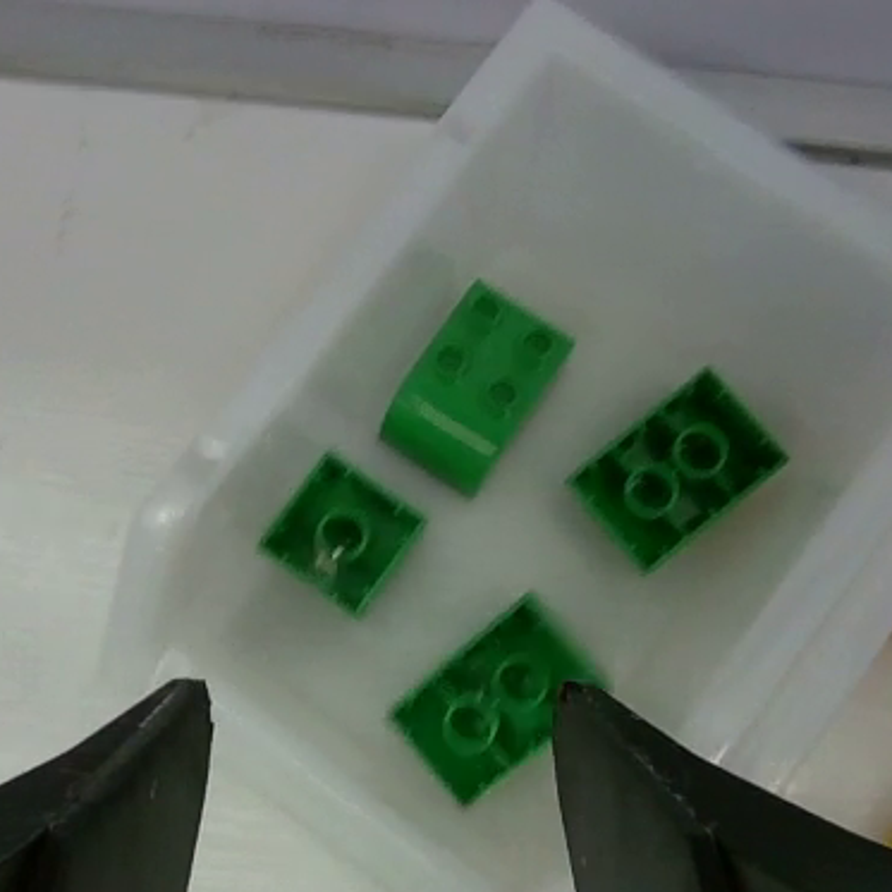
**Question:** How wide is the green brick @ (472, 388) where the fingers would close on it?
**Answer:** 30 mm

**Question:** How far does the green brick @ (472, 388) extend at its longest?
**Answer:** 47 mm

